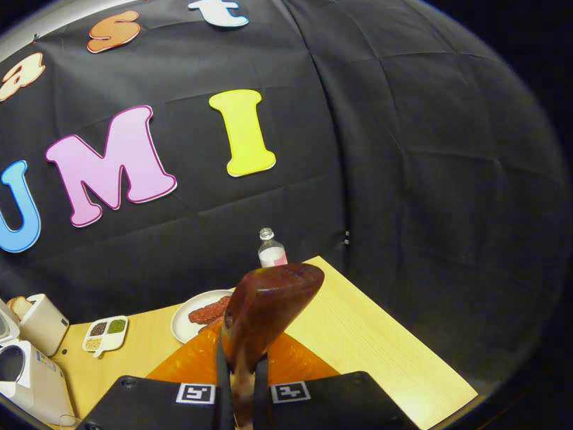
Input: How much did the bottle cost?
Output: The photo can't tell me what the bottle cost.
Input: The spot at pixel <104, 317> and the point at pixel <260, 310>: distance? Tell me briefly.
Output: Estimated: 856 millimeters.
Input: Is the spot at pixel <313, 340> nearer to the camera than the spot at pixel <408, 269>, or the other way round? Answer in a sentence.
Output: That's the spot at pixel <313, 340>.
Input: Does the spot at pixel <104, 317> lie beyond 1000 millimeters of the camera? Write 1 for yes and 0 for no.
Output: 0
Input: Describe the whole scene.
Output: A light wood table stands against a black cloth backdrop decorated with large colourful letters. On it are a plate with reddish-brown food, a small white divided dish, a bottle and some white items at the left. In the foreground, a gripper with black-and-white square markers holds a brown, wooden-looking object.
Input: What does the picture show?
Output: A gripper holding a brown, wooden-looking object over a light wood table with food and containers, in front of a black cloth with colourful letters.
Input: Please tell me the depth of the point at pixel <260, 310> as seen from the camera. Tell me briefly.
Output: About 70 millimeters.
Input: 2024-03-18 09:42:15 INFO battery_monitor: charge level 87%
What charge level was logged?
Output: The logged charge level was 87%.
